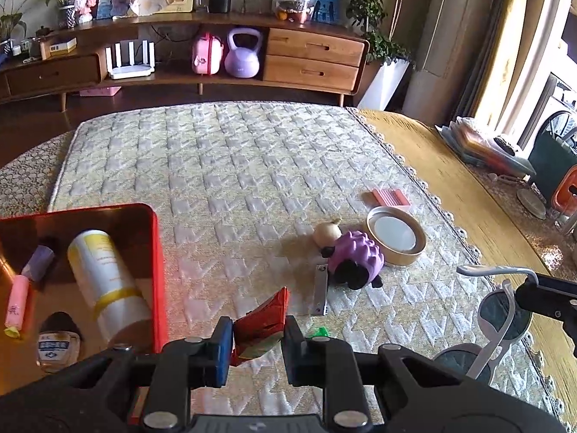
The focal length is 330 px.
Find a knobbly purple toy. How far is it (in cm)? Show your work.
Position in the image: (354, 262)
Endpoints: (340, 236), (367, 283)
Apparent size = sqrt((367 - 340)**2 + (283 - 236)**2) = 54 px
True size ~ 5.0 cm
Distance from the camera = focal length * true size / apparent size = 330 * 5.0 / 54 = 30.6 cm
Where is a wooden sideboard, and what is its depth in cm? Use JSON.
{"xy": [318, 56], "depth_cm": 140.8}
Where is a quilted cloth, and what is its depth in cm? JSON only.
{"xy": [239, 182], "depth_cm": 40.0}
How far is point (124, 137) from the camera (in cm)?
43.2
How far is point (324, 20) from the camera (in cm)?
149.7
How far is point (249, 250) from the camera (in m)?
0.327
